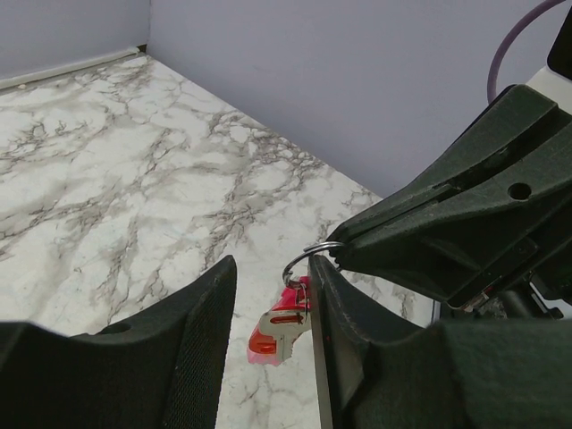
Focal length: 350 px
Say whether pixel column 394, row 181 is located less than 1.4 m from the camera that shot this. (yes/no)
yes
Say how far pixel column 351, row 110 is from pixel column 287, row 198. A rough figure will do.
A straight line from pixel column 351, row 110 to pixel column 287, row 198 would be 0.23 m long.
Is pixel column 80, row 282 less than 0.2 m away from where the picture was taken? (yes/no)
no
